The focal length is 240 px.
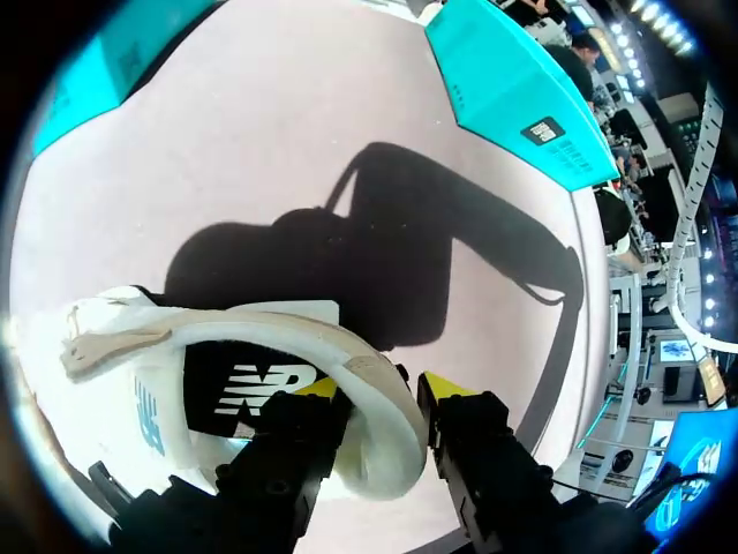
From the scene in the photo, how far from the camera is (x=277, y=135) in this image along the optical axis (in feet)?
0.515

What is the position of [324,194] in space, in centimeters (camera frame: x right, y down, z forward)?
(-4.6, -6.8, 17.2)

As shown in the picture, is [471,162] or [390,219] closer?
[390,219]

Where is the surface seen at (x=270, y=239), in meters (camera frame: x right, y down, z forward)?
(-0.080, -0.031, 0.153)

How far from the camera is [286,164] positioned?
16.0 cm

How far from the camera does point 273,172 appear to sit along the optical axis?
15.6 centimetres

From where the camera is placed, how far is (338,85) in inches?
7.21

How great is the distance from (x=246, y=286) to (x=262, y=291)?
0.012 m

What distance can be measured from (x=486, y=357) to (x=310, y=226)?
0.681 feet

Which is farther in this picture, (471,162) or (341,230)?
(471,162)

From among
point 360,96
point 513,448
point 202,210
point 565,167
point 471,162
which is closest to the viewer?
point 513,448

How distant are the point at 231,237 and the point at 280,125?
4.08 inches

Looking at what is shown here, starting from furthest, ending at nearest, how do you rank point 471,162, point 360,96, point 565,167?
point 565,167 > point 471,162 > point 360,96

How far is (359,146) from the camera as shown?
0.188 m

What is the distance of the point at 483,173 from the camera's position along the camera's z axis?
0.257 meters

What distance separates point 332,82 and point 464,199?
0.187 metres

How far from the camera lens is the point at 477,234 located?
23.8 cm

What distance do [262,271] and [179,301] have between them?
0.067 m

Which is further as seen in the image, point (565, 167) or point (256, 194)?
point (565, 167)

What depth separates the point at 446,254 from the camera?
217 mm

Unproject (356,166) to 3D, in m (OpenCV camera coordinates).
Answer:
(-0.024, -0.098, 0.185)

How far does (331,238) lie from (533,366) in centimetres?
29.7

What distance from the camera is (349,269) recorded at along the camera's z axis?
17.7 centimetres
